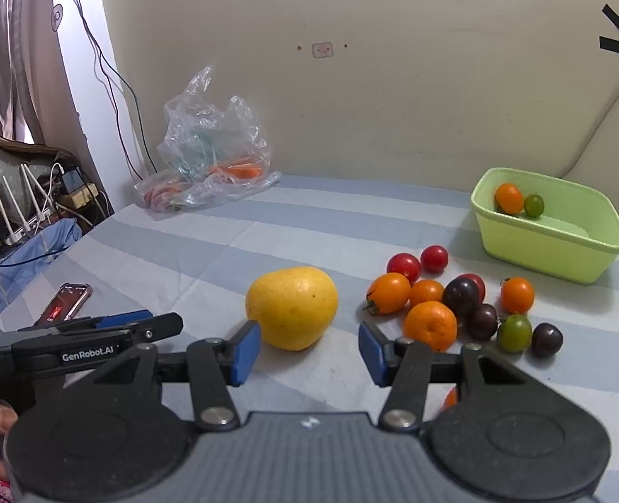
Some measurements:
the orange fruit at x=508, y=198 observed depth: 32 cm
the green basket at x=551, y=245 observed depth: 21 cm
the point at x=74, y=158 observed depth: 63 cm
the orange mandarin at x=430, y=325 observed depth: 19 cm
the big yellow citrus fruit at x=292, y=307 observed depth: 19 cm
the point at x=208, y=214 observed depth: 47 cm
